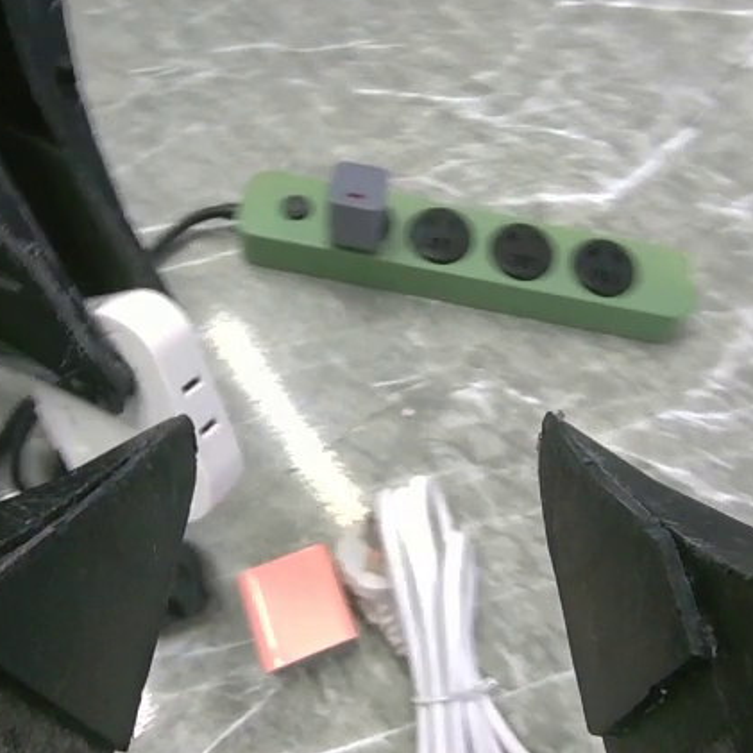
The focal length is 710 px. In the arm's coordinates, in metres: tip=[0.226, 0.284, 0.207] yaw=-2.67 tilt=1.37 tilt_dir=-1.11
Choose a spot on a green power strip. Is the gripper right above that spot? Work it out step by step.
Green power strip: pixel (474, 258)
Spot straight below the gripper: (361, 578)
Error right in the image ~ 0.058 m
Error up in the image ~ 0.166 m
Image right, in the arm's axes = (cos(yaw), sin(yaw)) = (cos(-2.67), sin(-2.67)) = (-0.891, -0.454)
Image up, in the arm's axes = (-sin(yaw), cos(yaw)) = (0.454, -0.891)
Move = error right * image right + error up * image up = 0.058 * (-0.891, -0.454) + 0.166 * (0.454, -0.891) = (0.024, -0.174) m
Goal = tip + move = (0.226, 0.284) + (0.024, -0.174) = (0.250, 0.110) m
Length of the move = sqrt(0.024**2 + (-0.174)**2) = 0.176 m
Lined up (within 0.02 m)? 0.176 >= 0.02, so no
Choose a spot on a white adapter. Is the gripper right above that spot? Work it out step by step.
White adapter: pixel (149, 329)
Spot straight below the gripper: (361, 578)
Error right in the image ~ -0.054 m
Error up in the image ~ 0.032 m
Image right, in the arm's axes = (cos(yaw), sin(yaw)) = (cos(-2.67), sin(-2.67)) = (-0.891, -0.454)
Image up, in the arm's axes = (-sin(yaw), cos(yaw)) = (0.454, -0.891)
Move = error right * image right + error up * image up = -0.054 * (-0.891, -0.454) + 0.032 * (0.454, -0.891) = (0.063, -0.004) m
Goal = tip + move = (0.226, 0.284) + (0.063, -0.004) = (0.289, 0.280) m
Length of the move = sqrt(0.063**2 + (-0.004)**2) = 0.063 m
Lined up (within 0.02 m)? 0.063 >= 0.02, so no
